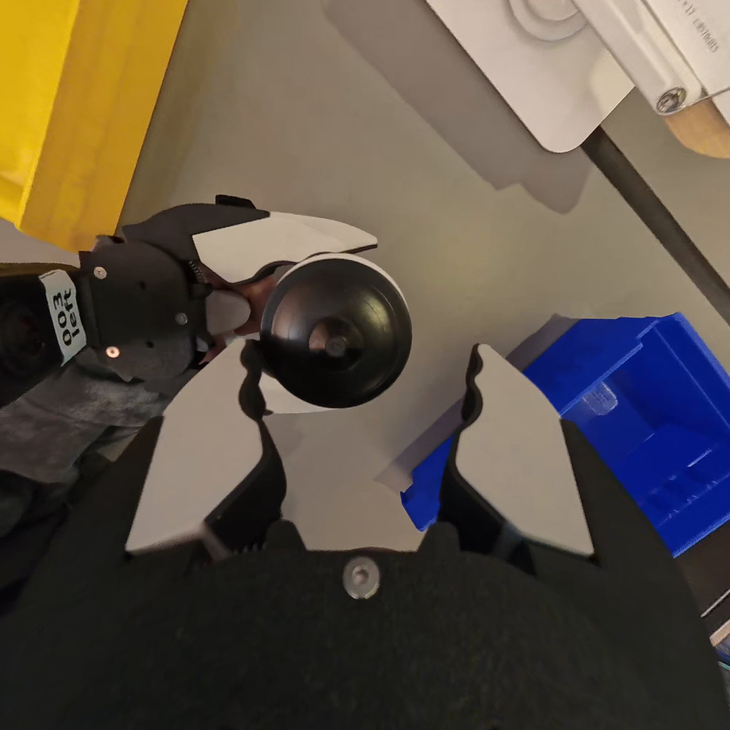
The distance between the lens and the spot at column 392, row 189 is 30.0 cm.
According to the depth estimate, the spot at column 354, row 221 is 30.6 cm from the camera.
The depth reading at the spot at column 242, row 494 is 6.5 cm.
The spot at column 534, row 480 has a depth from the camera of 6.9 cm.
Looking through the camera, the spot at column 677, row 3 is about 15.8 cm away.
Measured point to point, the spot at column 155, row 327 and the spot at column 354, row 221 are 21.5 cm apart.
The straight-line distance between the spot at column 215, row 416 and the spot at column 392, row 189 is 29.3 cm.
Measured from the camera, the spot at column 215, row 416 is 8.4 cm away.
